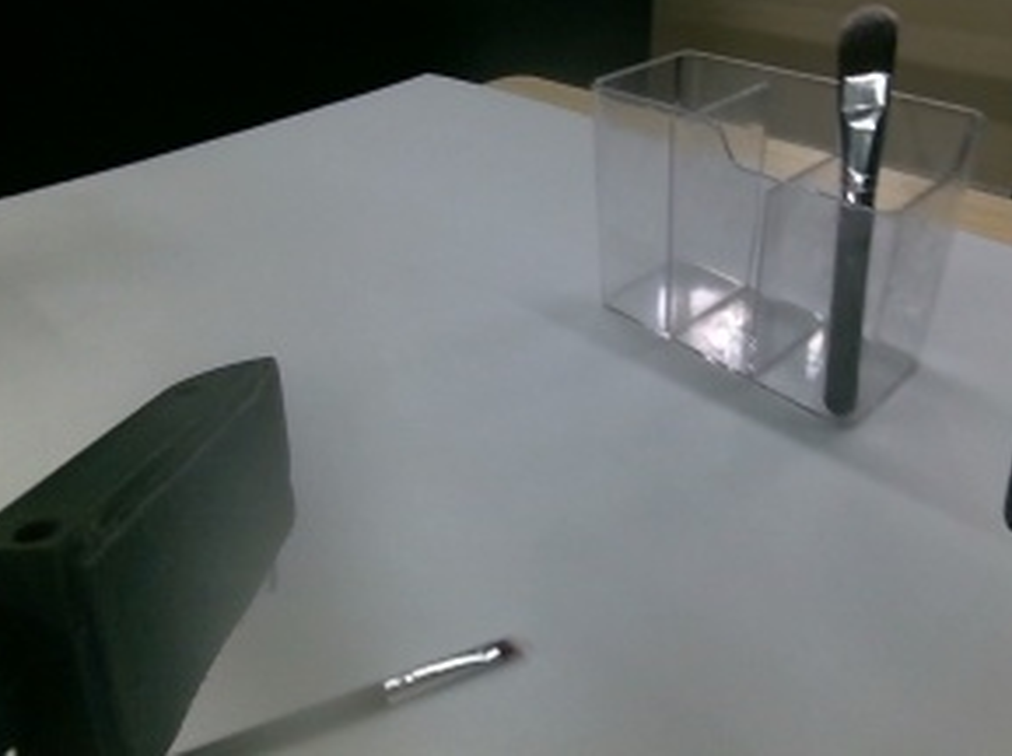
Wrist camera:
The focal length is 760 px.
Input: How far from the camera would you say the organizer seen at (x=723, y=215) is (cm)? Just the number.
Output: 26.6
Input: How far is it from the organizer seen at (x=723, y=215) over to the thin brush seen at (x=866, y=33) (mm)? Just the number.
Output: 79
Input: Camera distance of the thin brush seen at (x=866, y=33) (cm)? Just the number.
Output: 26.1
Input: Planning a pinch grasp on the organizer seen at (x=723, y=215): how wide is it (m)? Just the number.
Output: 0.130
